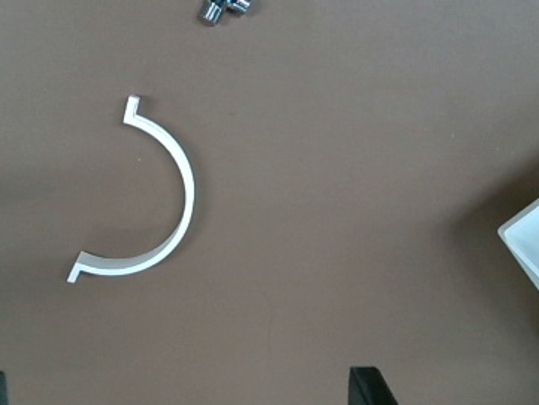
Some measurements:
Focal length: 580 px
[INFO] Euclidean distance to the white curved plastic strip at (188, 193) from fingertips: 0.400 meters
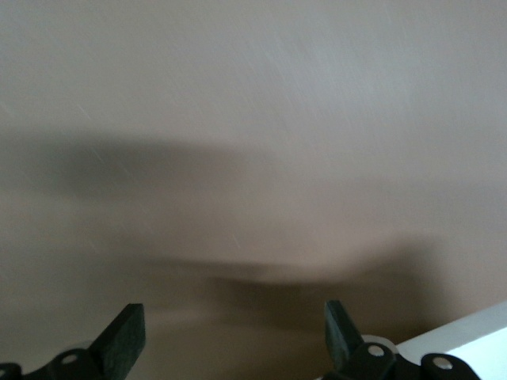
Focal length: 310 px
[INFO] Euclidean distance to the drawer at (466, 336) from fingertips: 0.116 meters
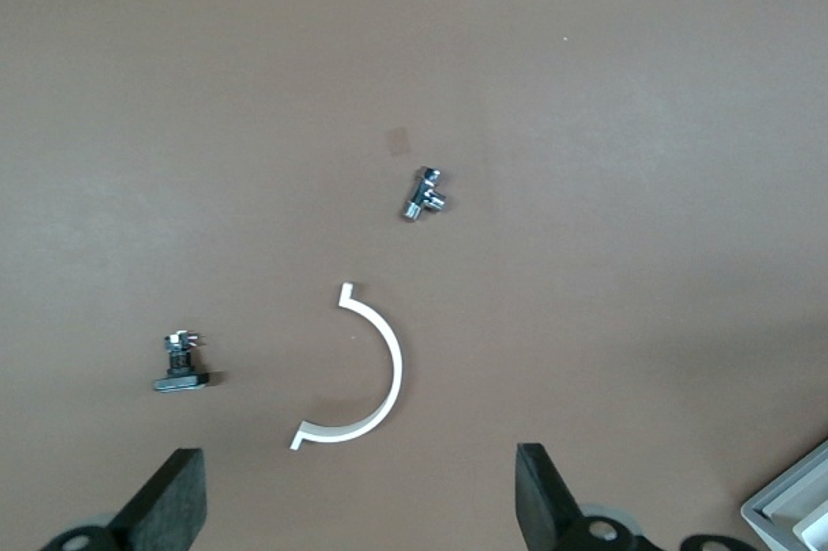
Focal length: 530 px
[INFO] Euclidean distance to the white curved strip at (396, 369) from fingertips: 0.425 meters
